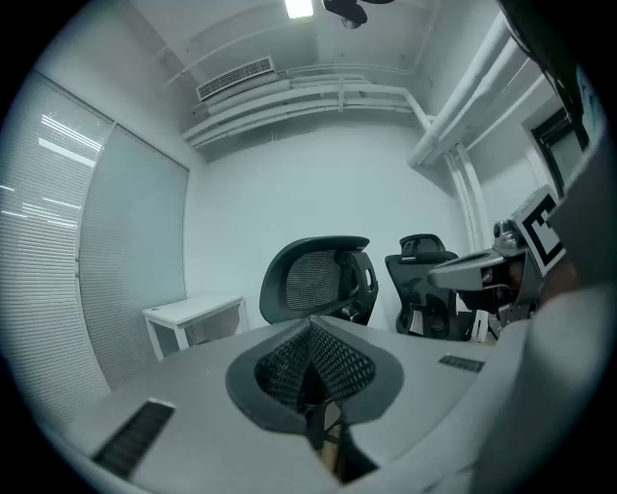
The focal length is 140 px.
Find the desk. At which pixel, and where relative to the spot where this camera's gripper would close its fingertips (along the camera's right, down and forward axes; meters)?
(192, 313), offset (-0.838, 0.427, 0.723)

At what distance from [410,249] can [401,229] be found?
730 mm

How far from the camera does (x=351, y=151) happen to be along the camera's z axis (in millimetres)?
1442

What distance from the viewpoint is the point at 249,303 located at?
1.423 metres

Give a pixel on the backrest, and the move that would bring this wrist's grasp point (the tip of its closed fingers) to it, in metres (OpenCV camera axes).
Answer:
(313, 280), offset (0.004, 0.011, 0.164)

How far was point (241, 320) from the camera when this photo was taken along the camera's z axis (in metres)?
1.341

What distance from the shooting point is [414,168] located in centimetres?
133.2

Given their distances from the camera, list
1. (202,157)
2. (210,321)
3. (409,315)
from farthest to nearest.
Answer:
(202,157)
(210,321)
(409,315)

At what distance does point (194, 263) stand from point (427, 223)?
8.643ft

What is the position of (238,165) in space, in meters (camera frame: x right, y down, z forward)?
(-0.878, -1.039, 1.615)

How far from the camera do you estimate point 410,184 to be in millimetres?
1325

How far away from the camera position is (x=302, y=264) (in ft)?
0.871

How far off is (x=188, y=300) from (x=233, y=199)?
122.3cm

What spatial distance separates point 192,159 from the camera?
1.414 meters

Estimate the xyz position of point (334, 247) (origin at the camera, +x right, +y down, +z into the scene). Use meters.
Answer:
(0.049, 0.002, 0.264)

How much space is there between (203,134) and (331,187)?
168.7 cm

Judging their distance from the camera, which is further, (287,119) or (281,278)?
(287,119)

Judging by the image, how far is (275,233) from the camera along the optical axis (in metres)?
1.463
